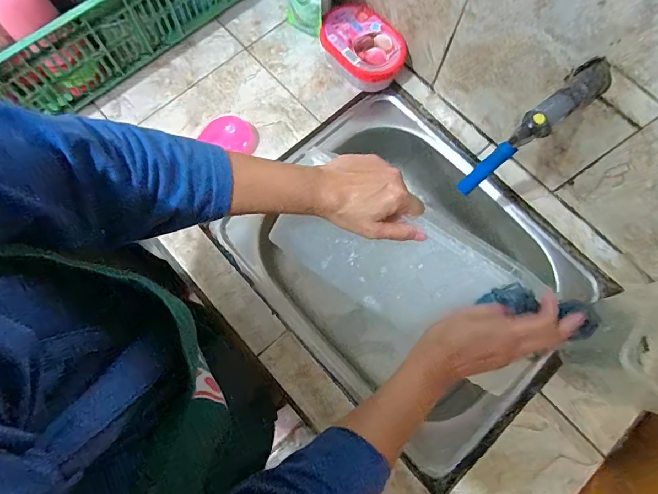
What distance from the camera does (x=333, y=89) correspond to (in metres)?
0.629

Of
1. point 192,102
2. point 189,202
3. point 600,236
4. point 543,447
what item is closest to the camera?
point 189,202

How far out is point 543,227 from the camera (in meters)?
0.589

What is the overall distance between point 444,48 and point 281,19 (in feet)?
0.954

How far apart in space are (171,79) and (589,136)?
24.26 inches

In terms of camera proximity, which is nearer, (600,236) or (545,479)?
(545,479)

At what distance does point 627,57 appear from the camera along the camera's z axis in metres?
0.384

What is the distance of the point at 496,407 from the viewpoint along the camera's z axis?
1.698 ft

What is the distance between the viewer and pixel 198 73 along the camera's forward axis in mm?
633

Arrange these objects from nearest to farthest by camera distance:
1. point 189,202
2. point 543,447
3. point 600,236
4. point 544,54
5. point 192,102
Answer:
point 189,202
point 544,54
point 543,447
point 600,236
point 192,102

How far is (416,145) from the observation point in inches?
26.29

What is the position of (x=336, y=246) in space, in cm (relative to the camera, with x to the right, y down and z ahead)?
(1.0, -0.1, 45.8)

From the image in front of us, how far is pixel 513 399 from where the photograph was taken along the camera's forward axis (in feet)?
1.696

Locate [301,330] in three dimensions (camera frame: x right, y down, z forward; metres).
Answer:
(-0.039, 0.120, 0.551)

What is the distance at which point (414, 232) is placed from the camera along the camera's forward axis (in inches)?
16.39

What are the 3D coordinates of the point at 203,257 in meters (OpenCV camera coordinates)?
(-0.181, 0.015, 0.552)

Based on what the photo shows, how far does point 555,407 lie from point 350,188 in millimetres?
406

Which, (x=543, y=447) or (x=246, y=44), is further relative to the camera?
(x=246, y=44)

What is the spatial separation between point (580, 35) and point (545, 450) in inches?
19.33

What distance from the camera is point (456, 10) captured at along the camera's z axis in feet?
1.634

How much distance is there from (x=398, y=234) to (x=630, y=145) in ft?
0.958

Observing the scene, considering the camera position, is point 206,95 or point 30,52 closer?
point 30,52

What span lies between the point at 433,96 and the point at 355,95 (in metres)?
0.129
